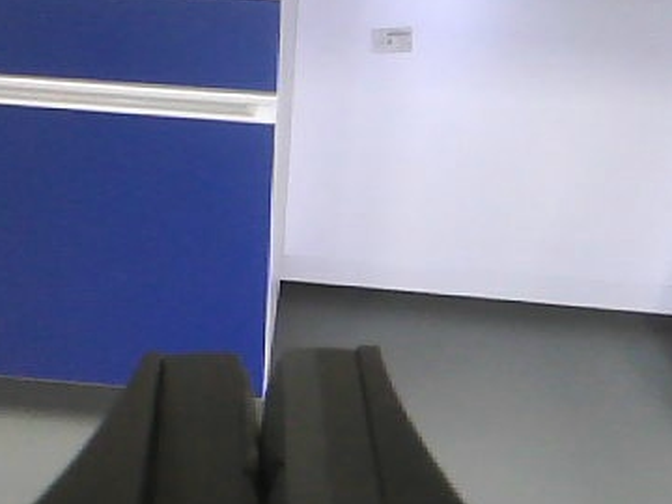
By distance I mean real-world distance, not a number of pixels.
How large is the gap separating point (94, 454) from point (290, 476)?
2.0 cm

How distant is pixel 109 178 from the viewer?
3.468 ft

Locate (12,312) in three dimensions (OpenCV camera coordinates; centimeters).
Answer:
(-41.8, 7.9, 117.6)

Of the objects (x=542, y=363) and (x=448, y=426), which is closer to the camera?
(x=448, y=426)

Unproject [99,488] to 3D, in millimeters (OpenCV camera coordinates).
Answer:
(-22, 22, 85)

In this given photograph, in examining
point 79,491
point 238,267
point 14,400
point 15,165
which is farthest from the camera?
point 14,400

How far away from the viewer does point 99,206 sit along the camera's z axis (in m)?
1.078

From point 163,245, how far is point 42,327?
22.0cm

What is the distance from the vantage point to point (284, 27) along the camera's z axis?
3.197 feet

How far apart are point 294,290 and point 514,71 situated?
0.493 m

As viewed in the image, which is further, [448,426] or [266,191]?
[448,426]

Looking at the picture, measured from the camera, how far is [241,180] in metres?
1.052

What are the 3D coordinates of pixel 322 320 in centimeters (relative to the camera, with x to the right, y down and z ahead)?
(-2.2, 10.7, 147.0)

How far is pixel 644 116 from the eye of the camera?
1.357m

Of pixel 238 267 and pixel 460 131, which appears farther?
pixel 460 131

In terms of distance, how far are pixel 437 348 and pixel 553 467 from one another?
0.256 meters

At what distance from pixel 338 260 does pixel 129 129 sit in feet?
1.887

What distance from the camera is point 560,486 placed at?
1.235 metres

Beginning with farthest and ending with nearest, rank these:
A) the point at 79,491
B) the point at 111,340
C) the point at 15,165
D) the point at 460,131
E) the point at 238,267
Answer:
the point at 460,131, the point at 111,340, the point at 238,267, the point at 15,165, the point at 79,491

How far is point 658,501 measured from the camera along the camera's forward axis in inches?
48.38

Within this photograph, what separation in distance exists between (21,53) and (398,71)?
1.847 feet

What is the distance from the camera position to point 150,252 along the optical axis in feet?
3.654

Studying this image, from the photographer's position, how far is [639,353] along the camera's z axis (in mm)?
1461
